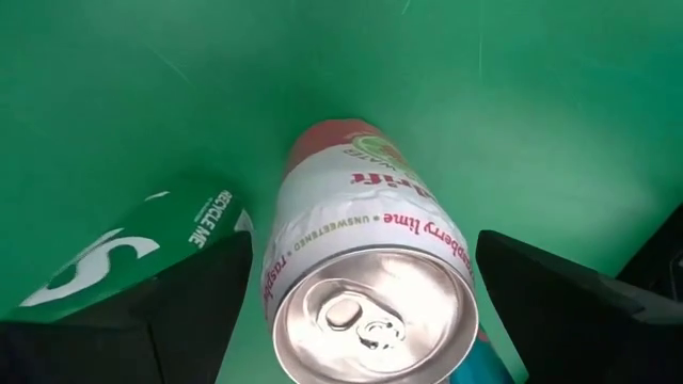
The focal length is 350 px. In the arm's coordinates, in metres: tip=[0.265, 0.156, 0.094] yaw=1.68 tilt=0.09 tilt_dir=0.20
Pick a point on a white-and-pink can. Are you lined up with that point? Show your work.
White-and-pink can: at (367, 230)
Where the gripper would land: (372, 250)
Offset right in the picture ≈ -0.004 m
Offset up in the picture ≈ 0.017 m
Picture right, in the arm's axes = (cos(yaw), sin(yaw)) = (cos(1.68), sin(1.68)) = (-0.109, 0.994)
Picture up, in the arm's axes = (-sin(yaw), cos(yaw)) = (-0.994, -0.109)
Move = offset right · picture right + offset up · picture up = -0.004 · (-0.109, 0.994) + 0.017 · (-0.994, -0.109) = (-0.016, -0.006) m
New position = tip + move = (0.265, 0.156) + (-0.016, -0.006) = (0.249, 0.150) m
Distance to move = √((-0.016)² + (-0.006)²) = 0.017 m
Lined up (within 0.02 m)? 0.017 < 0.02, so yes
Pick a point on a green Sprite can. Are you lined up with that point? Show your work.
Green Sprite can: at (160, 248)
Where the gripper would land: (372, 250)
Offset right in the picture ≈ -0.077 m
Offset up in the picture ≈ -0.010 m
Picture right, in the arm's axes = (cos(yaw), sin(yaw)) = (cos(1.68), sin(1.68)) = (-0.109, 0.994)
Picture up, in the arm's axes = (-sin(yaw), cos(yaw)) = (-0.994, -0.109)
Move = offset right · picture right + offset up · picture up = -0.077 · (-0.109, 0.994) + (-0.010) · (-0.994, -0.109) = (0.018, -0.075) m
New position = tip + move = (0.265, 0.156) + (0.018, -0.075) = (0.283, 0.081) m
Distance to move = √(0.018² + (-0.075)²) = 0.077 m
Lined up (within 0.02 m)? 0.077 ≥ 0.02, so no
